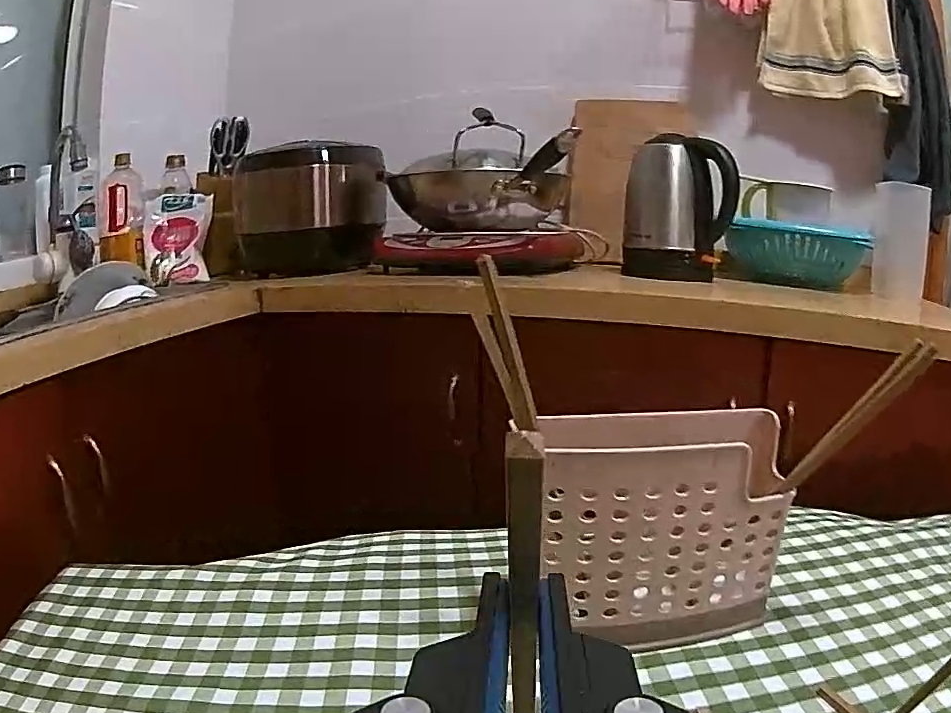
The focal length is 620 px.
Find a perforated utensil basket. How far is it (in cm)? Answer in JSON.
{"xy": [660, 511], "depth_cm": 35.3}
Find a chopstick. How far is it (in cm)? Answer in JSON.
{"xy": [910, 367], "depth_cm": 30.6}
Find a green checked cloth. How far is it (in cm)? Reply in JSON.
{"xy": [882, 597], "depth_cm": 42.7}
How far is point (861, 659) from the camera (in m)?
0.36
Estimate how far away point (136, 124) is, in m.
1.07
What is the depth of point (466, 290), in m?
0.76
